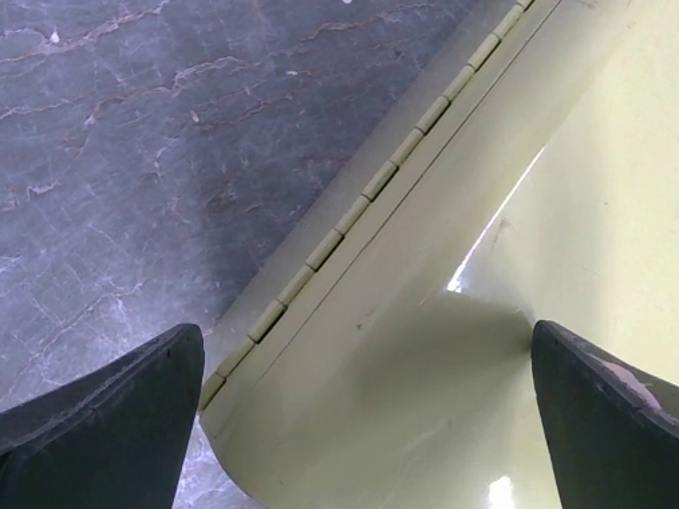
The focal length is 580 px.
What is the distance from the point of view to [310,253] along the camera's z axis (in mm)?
157

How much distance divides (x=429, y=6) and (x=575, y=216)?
241mm

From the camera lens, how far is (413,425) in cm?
14.0

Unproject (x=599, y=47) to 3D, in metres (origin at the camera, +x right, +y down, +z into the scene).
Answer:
(0.067, -0.054, 0.146)

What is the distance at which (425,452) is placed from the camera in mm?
142

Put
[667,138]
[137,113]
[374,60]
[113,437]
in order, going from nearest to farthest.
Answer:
[113,437] < [667,138] < [137,113] < [374,60]

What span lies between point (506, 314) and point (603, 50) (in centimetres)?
7.3

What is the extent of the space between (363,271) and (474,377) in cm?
3.9

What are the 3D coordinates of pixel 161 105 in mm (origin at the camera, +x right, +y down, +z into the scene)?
(-96, -80, 318)

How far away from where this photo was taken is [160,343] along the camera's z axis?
12.7 cm

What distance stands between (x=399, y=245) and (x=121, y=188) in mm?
220

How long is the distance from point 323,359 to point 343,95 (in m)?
0.23

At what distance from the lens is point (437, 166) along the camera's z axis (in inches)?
5.78

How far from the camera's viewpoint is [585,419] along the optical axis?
4.25 inches

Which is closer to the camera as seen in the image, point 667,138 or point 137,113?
point 667,138

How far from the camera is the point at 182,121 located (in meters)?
0.32

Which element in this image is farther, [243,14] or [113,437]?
[243,14]

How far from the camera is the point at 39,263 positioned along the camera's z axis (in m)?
0.31

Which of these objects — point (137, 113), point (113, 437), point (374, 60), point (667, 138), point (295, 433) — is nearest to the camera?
point (113, 437)

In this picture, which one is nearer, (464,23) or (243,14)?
(243,14)

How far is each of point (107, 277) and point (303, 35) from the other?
6.77 inches

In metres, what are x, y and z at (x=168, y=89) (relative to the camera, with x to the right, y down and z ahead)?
(-0.092, -0.089, 0.319)

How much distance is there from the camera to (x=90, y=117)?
31.2 centimetres
